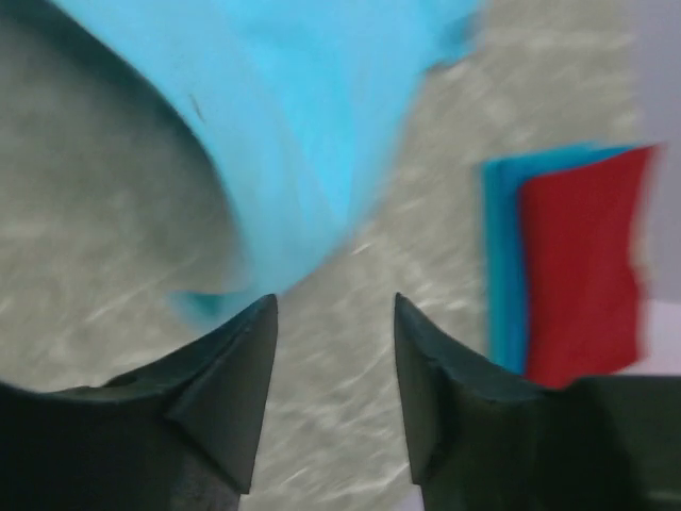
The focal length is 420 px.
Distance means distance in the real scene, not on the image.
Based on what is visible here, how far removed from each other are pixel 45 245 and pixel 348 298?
22.3cm

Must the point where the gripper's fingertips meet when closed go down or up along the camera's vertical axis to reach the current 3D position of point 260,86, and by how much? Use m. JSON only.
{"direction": "up", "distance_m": 0.139}

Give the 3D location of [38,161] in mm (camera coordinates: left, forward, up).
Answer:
(186, 248, 55)

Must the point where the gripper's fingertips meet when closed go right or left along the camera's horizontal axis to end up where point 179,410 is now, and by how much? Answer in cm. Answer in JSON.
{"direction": "left", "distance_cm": 2.1}

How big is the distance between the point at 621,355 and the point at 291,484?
0.422 metres

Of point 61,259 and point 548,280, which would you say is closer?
point 61,259

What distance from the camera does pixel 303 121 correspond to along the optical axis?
0.324 meters

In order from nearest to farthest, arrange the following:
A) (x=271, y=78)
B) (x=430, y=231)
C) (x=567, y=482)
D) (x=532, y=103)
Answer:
(x=567, y=482)
(x=271, y=78)
(x=430, y=231)
(x=532, y=103)

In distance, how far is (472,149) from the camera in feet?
1.378

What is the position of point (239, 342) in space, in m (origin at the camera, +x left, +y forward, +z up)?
(0.026, 0.100, -0.021)

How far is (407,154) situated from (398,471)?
1.030 ft

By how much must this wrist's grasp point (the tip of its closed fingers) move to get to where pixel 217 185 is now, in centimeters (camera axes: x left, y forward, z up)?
(8.9, 15.2, 6.7)

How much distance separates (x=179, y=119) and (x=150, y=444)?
0.886ft

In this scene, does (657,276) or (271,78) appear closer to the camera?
(271,78)

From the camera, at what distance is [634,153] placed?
18.71 inches

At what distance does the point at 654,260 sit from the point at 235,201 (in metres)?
0.583

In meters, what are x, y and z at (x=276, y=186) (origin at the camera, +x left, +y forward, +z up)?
(0.054, 0.313, 0.050)

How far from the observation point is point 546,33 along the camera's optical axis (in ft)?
1.489

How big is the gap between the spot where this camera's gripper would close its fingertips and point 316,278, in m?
0.202

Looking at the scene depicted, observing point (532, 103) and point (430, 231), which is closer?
point (430, 231)

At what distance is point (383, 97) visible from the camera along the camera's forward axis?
36.0cm

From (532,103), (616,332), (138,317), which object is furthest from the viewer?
(616,332)

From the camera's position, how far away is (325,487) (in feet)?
1.250

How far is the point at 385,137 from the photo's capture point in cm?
36.7

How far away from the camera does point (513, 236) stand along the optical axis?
405 millimetres

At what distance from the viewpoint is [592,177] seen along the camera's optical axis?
429mm

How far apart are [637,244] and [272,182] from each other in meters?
0.545
